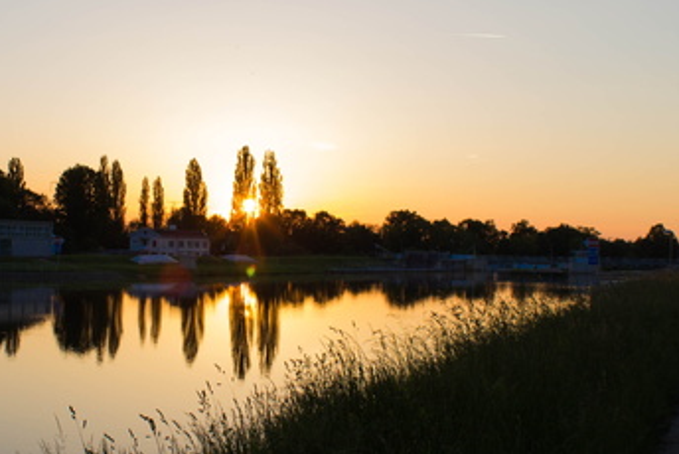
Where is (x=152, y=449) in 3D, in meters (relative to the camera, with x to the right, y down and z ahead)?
(-2.24, 2.66, 10.81)

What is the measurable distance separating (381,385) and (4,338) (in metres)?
19.5

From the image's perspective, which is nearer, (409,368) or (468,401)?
(468,401)

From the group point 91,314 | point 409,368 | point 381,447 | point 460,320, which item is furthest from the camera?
point 91,314

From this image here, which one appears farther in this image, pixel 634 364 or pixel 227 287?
pixel 227 287

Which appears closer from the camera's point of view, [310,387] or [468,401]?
[468,401]

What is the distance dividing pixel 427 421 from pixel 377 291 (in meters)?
54.9

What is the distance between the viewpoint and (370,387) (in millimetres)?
8098

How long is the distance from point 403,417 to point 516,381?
1628mm

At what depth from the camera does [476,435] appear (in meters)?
6.37

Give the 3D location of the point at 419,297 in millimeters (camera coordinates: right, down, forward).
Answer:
(4224, 3784, 49871)

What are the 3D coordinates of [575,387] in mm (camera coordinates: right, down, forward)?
(2049, 1412, 8239)

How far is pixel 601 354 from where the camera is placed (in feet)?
33.9

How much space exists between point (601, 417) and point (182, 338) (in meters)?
19.8

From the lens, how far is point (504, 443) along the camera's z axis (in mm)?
6467

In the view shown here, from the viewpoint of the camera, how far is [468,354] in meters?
10.1

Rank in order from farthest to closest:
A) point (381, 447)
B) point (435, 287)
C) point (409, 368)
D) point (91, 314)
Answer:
1. point (435, 287)
2. point (91, 314)
3. point (409, 368)
4. point (381, 447)

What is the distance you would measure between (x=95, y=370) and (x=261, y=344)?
5.81 m

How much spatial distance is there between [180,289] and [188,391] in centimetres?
4776

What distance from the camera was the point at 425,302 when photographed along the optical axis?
1653 inches

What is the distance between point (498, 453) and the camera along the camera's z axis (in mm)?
6053

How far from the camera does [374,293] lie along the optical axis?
58051 mm

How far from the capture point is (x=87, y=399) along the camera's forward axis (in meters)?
15.0
